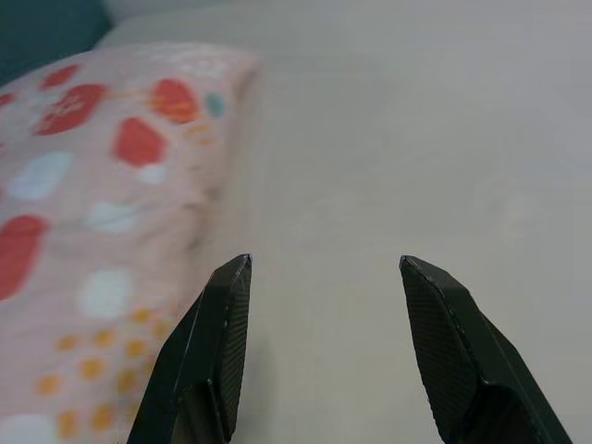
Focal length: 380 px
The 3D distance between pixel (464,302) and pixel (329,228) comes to three hundred fifteen millimetres.
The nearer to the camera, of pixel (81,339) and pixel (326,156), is pixel (81,339).
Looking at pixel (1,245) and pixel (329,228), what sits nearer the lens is pixel (1,245).
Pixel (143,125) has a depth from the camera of three hundred eighty-one millimetres.
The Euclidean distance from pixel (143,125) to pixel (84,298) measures one hundred eighty-seven millimetres.
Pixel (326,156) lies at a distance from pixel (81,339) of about three hundred twenty-four millimetres.
